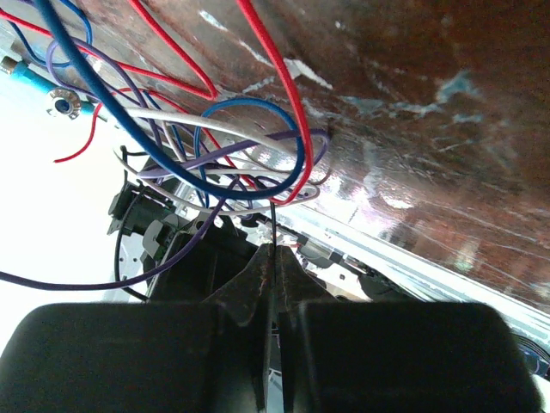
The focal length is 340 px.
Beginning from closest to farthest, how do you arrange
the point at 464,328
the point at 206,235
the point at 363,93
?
the point at 464,328 → the point at 363,93 → the point at 206,235

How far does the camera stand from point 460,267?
186mm

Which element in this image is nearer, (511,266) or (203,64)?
(203,64)

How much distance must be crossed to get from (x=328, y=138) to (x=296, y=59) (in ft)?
0.111

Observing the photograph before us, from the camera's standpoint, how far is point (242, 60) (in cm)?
7.3

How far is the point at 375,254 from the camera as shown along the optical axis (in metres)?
0.333

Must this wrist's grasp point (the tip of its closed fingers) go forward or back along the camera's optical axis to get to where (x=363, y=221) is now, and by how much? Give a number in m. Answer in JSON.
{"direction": "forward", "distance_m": 0.061}

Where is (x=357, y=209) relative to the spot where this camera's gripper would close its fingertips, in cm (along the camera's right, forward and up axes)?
(4.8, 2.8, 1.8)

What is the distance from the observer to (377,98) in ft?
0.195

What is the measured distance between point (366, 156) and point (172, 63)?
2.52 inches

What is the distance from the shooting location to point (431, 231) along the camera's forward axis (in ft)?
0.451

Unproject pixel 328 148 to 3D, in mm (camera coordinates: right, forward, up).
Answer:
(15, 100, 18)

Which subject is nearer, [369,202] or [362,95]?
[362,95]

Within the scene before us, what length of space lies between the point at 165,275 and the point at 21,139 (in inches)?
25.22

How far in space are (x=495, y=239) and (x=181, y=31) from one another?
0.105m

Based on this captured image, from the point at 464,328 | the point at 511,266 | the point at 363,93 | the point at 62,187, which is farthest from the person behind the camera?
the point at 62,187

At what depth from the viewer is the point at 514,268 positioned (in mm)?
126

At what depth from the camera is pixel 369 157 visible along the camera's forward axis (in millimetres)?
90

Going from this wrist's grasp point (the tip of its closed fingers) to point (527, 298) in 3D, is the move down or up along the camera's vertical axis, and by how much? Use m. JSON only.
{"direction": "down", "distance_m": 0.027}

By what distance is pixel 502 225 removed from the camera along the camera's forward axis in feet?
0.289

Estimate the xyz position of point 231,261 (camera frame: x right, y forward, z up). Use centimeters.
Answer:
(-2.8, 20.9, -3.3)

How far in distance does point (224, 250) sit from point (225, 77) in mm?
139

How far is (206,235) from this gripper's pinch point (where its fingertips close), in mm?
71

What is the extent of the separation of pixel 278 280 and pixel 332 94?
0.057 m

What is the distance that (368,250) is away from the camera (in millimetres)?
331

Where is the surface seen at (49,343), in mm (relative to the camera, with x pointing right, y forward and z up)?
(-21, 31, -13)
